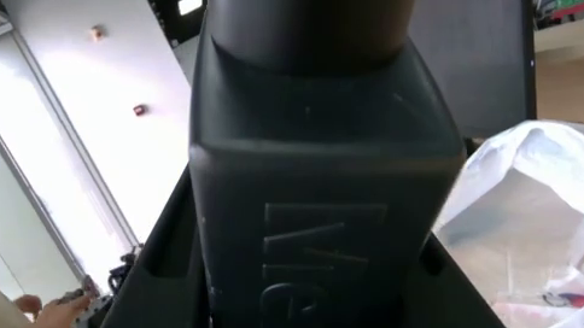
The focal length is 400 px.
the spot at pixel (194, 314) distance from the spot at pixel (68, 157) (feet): 10.8
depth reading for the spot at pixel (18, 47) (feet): 8.9
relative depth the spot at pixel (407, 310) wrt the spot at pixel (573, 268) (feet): -1.1
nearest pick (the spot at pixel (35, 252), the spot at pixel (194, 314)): spot at pixel (194, 314)
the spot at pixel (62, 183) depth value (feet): 9.7
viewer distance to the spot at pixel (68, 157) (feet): 9.5
